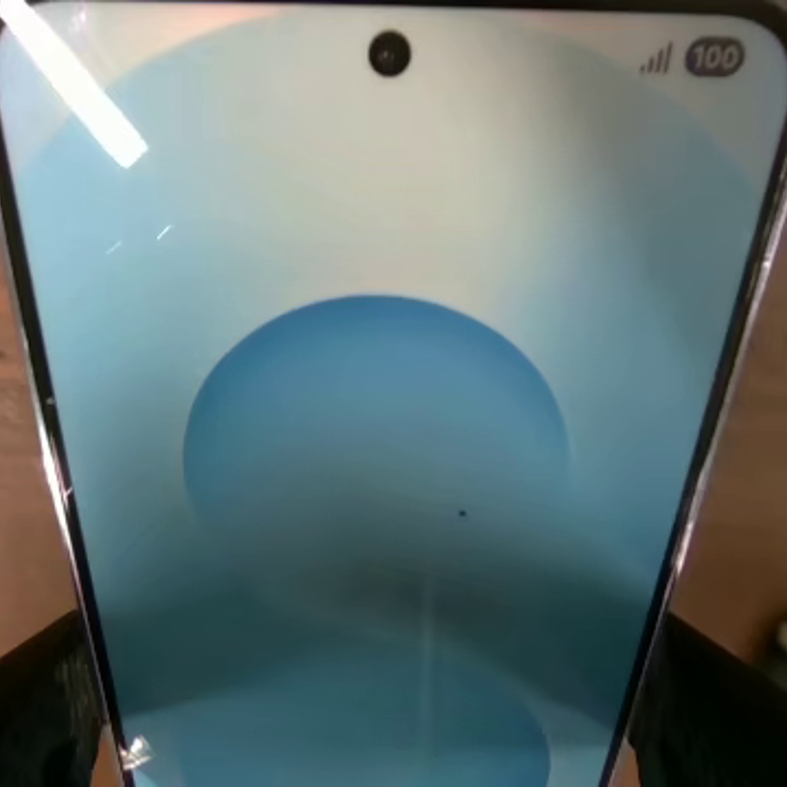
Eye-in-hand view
Q: Using the camera on my hand, how far up or down is the phone at 390,221 from where I point?
A: Up: 5.8 centimeters
Q: Estimate how far from the lens the phone at 390,221 is.
A: 6.6 centimeters
Q: Tell me the sideways offset of the phone at 390,221 relative to the end effector.
A: Right: 0.3 centimeters
